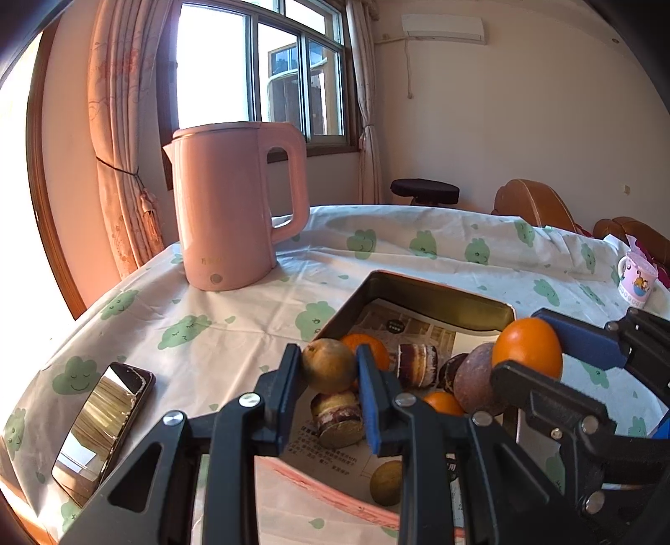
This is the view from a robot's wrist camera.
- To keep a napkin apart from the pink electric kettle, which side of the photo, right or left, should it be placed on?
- Right.
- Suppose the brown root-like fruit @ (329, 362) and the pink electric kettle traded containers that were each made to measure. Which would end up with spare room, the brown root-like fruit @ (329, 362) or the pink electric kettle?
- The brown root-like fruit.
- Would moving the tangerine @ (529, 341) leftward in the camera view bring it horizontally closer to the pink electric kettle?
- Yes.
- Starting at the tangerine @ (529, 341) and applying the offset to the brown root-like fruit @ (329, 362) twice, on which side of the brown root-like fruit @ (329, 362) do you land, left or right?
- Left.
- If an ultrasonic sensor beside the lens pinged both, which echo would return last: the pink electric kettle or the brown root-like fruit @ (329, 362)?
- The pink electric kettle.
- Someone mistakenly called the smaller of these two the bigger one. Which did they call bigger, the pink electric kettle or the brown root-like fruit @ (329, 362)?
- The brown root-like fruit.
